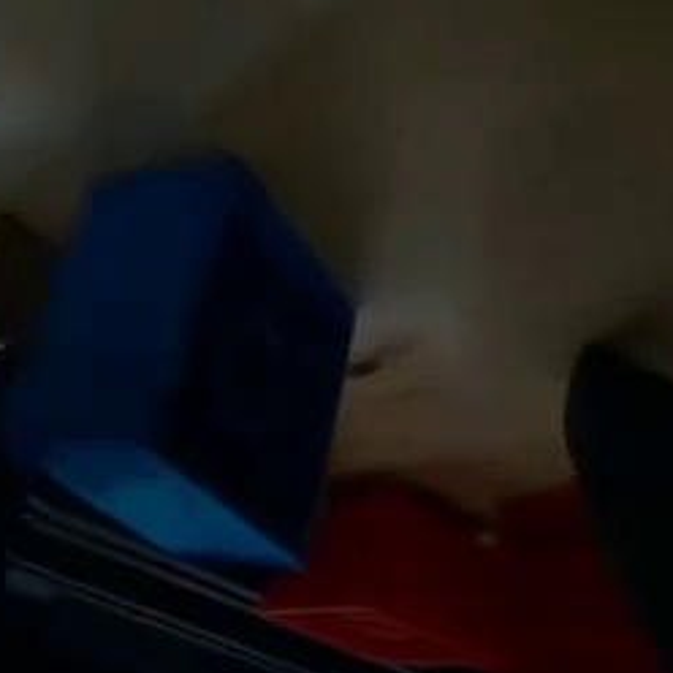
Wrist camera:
Someone sharing the camera's viewpoint is told to glance toward the red block seen at column 440, row 584. With 12 o'clock straight ahead, should they glance nearer 9 o'clock or 3 o'clock?
Answer: 3 o'clock
If the blue block seen at column 180, row 367 and the red block seen at column 440, row 584 were towed in a line straight toward the camera, would the blue block seen at column 180, row 367 be in front?
Answer: yes
Suppose each object is pasted where the other one was. Is the red block seen at column 440, row 584 now to the right or left of the blue block seen at column 180, row 367?
Answer: left
Suppose the red block seen at column 440, row 584 and the blue block seen at column 180, row 367 were aligned directly in front of the lens, one behind the other. Which would be hidden, the blue block seen at column 180, row 367 or the red block seen at column 440, row 584?
Answer: the red block
